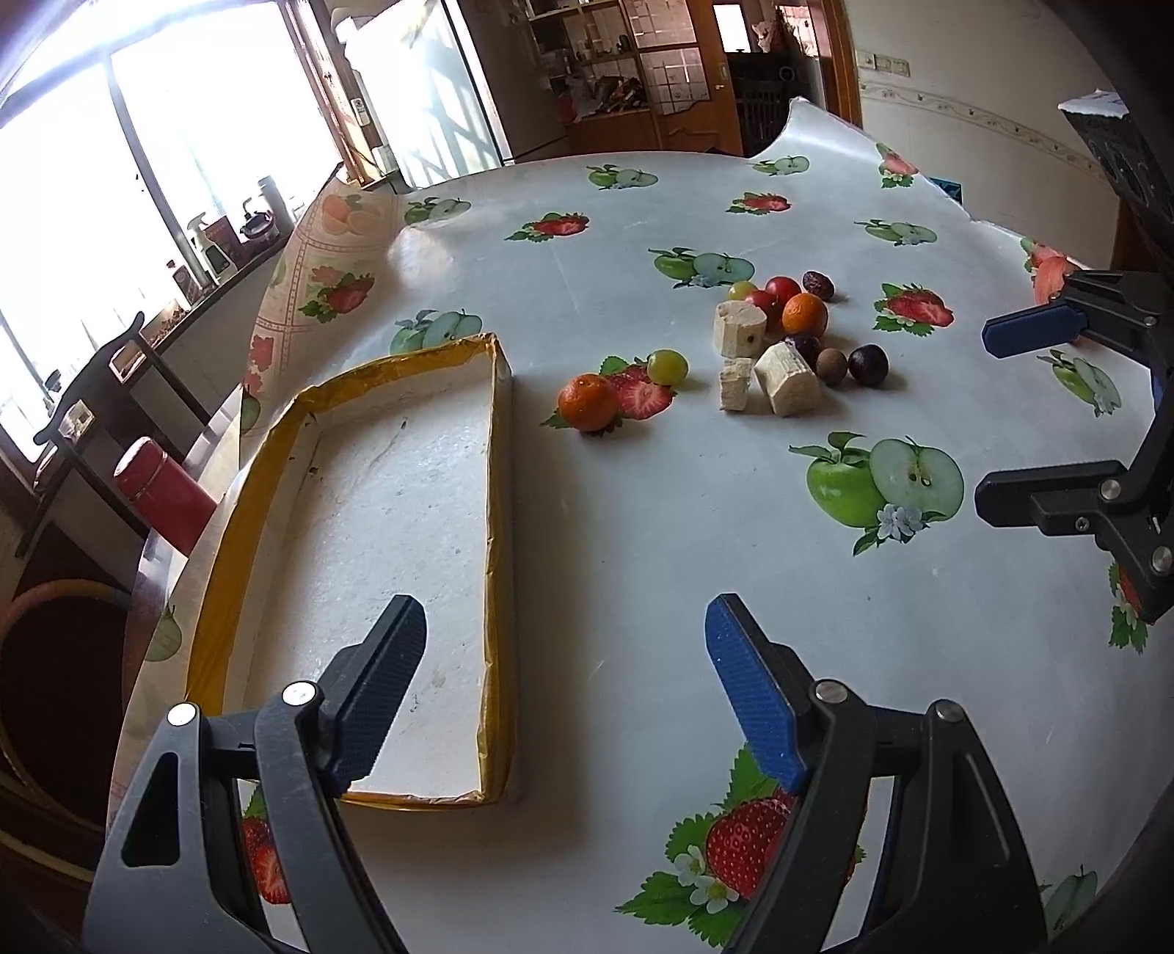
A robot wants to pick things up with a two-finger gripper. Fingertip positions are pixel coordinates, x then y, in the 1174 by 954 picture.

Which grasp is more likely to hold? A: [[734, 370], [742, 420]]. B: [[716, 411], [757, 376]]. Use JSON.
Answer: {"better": "A", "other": "blocked"}

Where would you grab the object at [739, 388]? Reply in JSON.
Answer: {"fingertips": [[718, 365], [756, 426]]}

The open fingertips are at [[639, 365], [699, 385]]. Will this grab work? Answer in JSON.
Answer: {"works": true}

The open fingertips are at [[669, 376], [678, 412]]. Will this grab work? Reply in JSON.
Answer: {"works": false, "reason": "finger_hits_object"}

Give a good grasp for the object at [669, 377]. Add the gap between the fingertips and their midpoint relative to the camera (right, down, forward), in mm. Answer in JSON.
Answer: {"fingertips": [[646, 356], [691, 396]], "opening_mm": 59, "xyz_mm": [68, -70, 283]}

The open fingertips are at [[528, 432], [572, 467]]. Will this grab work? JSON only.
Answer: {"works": false, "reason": "misses"}

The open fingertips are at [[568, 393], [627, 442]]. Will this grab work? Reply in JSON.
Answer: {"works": true}

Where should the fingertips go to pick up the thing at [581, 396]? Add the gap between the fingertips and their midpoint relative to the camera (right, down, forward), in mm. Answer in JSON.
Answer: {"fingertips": [[546, 428], [640, 409]], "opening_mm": 59, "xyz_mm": [17, -38, 271]}

